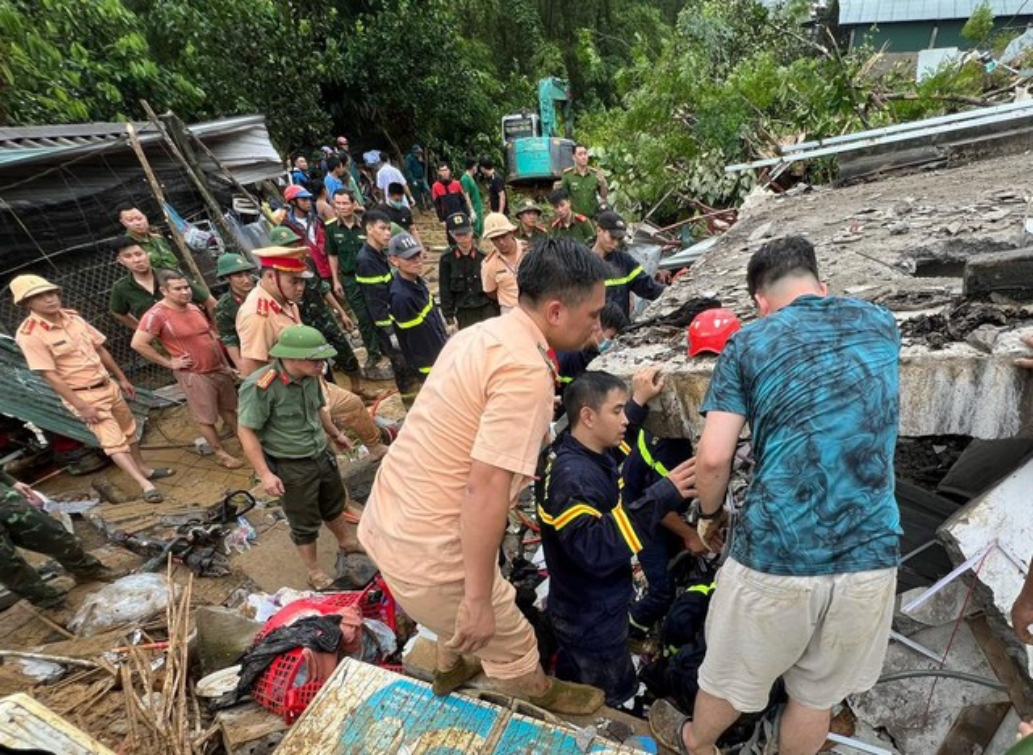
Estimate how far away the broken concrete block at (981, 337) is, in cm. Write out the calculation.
Opposite edges: (968, 334), (996, 343)
Real size ≈ 10.8 cm
Size in the image = √((996 - 968)² + (343 - 334)²) = 29 px
Focal length ≈ 570 px
Depth = focal length × real size / size in the image = 570 × 10.8 / 29 = 212.3 cm
